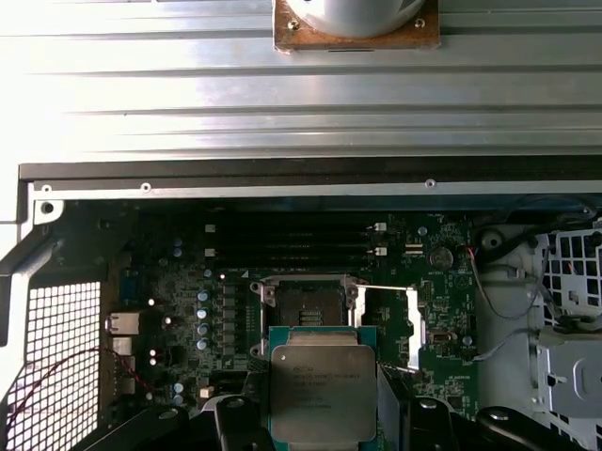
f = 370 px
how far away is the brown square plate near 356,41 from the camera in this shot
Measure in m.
About 0.347 m
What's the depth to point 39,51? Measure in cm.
About 35.9 cm
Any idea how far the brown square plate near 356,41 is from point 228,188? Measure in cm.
About 24.5 cm
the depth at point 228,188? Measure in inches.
About 7.1 in
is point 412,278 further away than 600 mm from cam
No
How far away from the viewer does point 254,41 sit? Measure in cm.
About 35.6 cm
